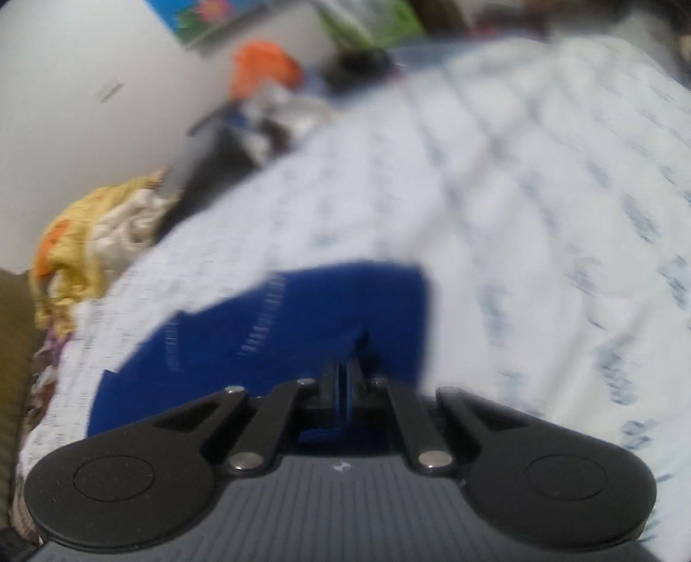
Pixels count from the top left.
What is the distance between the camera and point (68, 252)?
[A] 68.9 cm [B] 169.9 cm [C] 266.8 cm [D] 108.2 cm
A
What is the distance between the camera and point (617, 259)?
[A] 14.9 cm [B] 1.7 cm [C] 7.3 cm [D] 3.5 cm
A
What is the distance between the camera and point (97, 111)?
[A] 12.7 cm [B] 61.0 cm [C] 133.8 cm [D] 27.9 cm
C
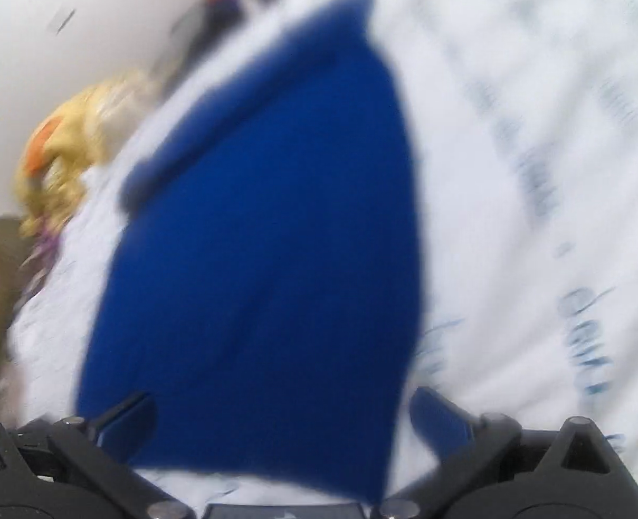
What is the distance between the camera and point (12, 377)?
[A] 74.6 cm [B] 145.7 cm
A
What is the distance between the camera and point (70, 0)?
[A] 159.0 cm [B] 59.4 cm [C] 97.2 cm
A
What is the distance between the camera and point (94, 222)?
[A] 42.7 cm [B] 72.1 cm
B
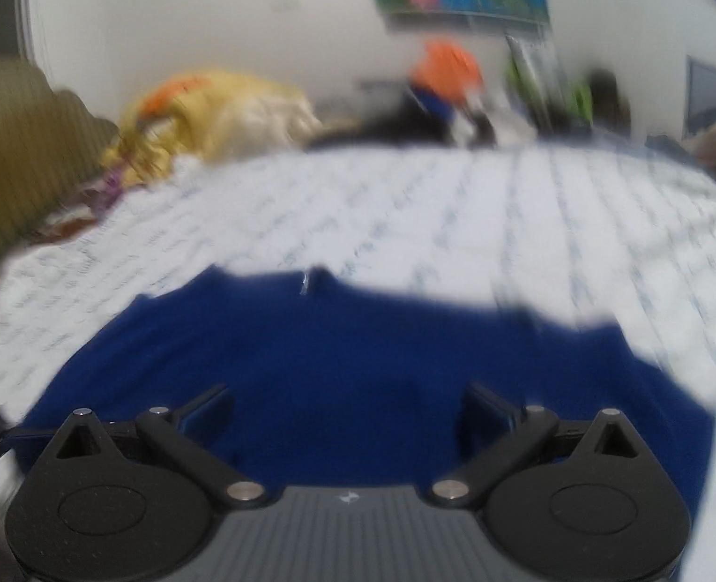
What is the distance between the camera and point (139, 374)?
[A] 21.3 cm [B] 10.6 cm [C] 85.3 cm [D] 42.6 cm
A
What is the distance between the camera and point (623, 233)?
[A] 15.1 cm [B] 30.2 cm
B
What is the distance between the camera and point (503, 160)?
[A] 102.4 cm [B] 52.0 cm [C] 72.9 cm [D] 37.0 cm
B
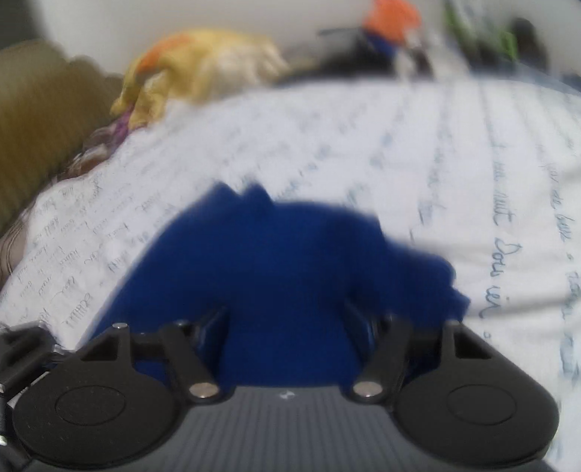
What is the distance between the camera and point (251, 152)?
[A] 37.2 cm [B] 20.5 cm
A
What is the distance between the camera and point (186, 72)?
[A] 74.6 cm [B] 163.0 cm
A
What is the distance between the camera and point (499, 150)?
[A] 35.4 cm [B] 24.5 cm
B
